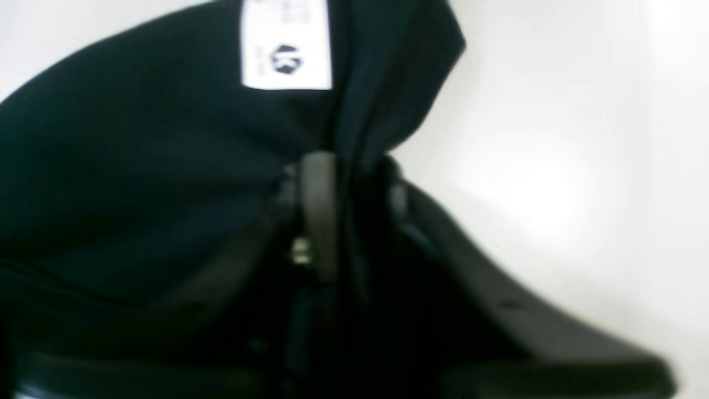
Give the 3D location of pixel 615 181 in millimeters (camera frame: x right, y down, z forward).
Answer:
(83, -6, 96)

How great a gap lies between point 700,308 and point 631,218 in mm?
33

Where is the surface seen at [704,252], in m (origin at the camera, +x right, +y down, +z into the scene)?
(0.108, 0.016, 0.091)

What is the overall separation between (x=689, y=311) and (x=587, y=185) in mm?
48

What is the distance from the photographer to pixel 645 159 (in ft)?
0.313

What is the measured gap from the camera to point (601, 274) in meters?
0.094

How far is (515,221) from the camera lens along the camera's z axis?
3.92 inches

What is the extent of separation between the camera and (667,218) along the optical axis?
0.093 m

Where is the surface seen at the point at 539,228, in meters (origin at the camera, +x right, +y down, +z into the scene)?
(0.060, 0.009, 0.098)

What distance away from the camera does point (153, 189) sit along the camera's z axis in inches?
4.70

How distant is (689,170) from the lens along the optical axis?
9.4 cm

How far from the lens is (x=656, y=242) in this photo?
0.094 meters

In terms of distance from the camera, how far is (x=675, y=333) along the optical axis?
0.298 ft

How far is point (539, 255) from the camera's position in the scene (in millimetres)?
97
